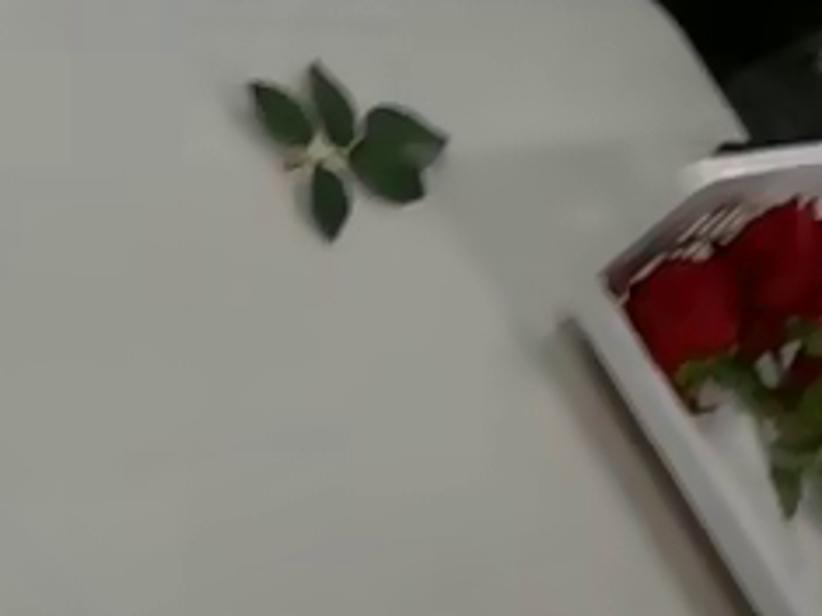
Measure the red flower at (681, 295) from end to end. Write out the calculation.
Real size ≈ 6.4 cm
Edge pixels: (665, 261), (711, 359)
Apparent size = sqrt((711 - 665)^2 + (359 - 261)^2) = 108 px
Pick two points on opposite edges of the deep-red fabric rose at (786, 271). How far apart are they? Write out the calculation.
Real size ≈ 6.8 cm
Edge pixels: (768, 211), (801, 318)
Apparent size = sqrt((801 - 768)^2 + (318 - 211)^2) = 112 px
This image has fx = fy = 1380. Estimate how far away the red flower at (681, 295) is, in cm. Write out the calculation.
Depth = focal length * real size / apparent size = 1380 * 6.4 / 108 = 81.8 cm
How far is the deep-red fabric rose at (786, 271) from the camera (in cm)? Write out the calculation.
Depth = focal length * real size / apparent size = 1380 * 6.8 / 112 = 83.8 cm
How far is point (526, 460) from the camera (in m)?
0.720
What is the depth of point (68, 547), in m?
0.496
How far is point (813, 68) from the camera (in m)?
3.451
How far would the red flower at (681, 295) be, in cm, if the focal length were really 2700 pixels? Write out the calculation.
Depth = focal length * real size / apparent size = 2700 * 6.4 / 108 = 160.0 cm
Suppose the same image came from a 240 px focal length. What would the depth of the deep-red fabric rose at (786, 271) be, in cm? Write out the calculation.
Depth = focal length * real size / apparent size = 240 * 6.8 / 112 = 14.6 cm
